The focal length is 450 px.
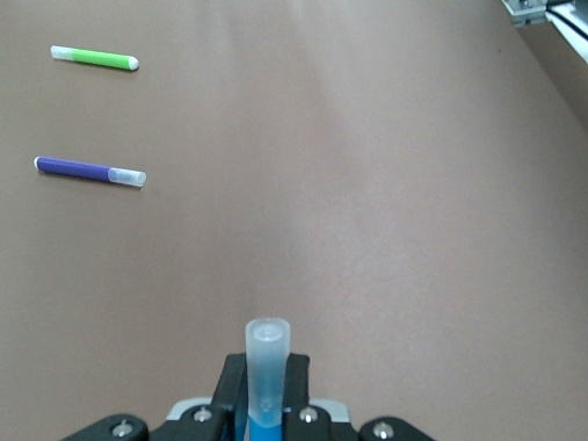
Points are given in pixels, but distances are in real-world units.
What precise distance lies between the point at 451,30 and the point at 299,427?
20.77 inches

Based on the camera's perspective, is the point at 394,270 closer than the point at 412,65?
Yes

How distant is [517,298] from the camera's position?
0.35 metres

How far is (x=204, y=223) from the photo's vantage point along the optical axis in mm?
425

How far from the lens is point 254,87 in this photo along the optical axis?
0.52 metres

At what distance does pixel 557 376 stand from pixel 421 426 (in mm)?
104

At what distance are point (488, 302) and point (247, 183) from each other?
241 millimetres

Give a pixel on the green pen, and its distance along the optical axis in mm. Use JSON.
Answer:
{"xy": [95, 58], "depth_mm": 572}

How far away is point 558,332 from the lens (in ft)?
1.08

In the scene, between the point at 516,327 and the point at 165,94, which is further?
the point at 165,94

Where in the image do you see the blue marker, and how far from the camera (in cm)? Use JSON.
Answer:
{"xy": [268, 373], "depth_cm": 14.7}

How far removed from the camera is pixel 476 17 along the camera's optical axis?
1.736ft

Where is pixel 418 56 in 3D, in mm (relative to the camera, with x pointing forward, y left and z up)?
(507, -141, 187)

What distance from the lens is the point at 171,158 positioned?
47.4cm

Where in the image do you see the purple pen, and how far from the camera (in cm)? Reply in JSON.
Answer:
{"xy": [89, 172], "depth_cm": 46.7}

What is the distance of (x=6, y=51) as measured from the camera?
62.0cm

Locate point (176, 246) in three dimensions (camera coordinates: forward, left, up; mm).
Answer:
(415, 108, -24)

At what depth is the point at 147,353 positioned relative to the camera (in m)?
0.36

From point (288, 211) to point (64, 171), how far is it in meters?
0.25

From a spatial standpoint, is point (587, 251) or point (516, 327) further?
point (587, 251)
